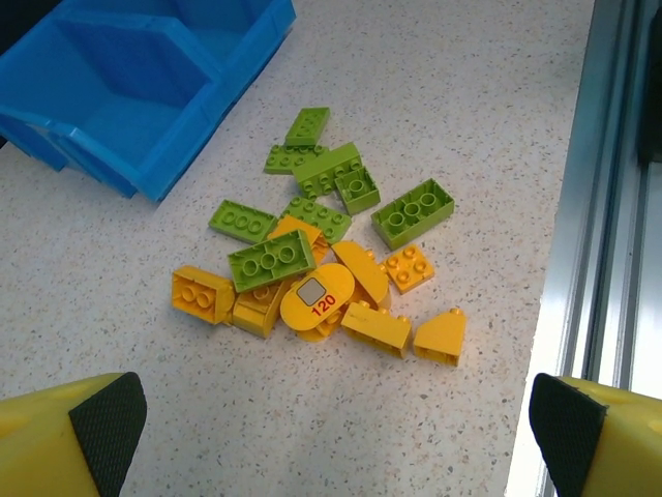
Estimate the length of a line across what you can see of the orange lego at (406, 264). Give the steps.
Actual size: about 3.1 cm
Edge pixels: (399, 253), (419, 284)
Size in pixels = sqrt((419 - 399)^2 + (284 - 253)^2) = 37 px
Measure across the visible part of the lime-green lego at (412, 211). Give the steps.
Actual size: about 3.6 cm
Edge pixels: (403, 196), (424, 231)
Size in pixels = sqrt((424 - 403)^2 + (231 - 196)^2) = 41 px
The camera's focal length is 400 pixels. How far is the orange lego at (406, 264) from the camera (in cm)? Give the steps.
Depth = focal length * actual size / size in pixels = 400 * 3.1 / 37 = 33.5 cm
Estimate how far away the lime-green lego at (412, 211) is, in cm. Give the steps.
Depth = focal length * actual size / size in pixels = 400 * 3.6 / 41 = 35.1 cm
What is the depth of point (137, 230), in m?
0.428
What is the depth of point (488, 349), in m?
0.292
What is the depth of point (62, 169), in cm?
50.9
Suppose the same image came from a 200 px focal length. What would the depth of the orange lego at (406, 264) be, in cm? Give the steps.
Depth = focal length * actual size / size in pixels = 200 * 3.1 / 37 = 16.8 cm
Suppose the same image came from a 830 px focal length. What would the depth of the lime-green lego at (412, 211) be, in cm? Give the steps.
Depth = focal length * actual size / size in pixels = 830 * 3.6 / 41 = 72.9 cm
